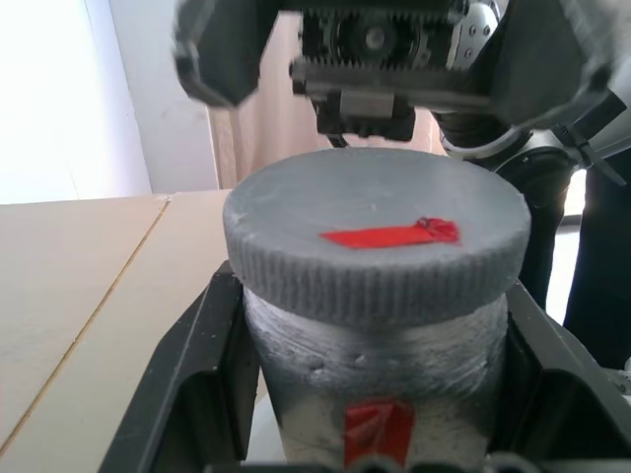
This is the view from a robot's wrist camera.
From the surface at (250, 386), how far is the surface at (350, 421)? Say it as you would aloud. two centimetres
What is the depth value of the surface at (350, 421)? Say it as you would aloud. six centimetres
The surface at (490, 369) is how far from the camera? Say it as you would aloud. six centimetres
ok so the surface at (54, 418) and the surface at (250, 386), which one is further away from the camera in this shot the surface at (54, 418)
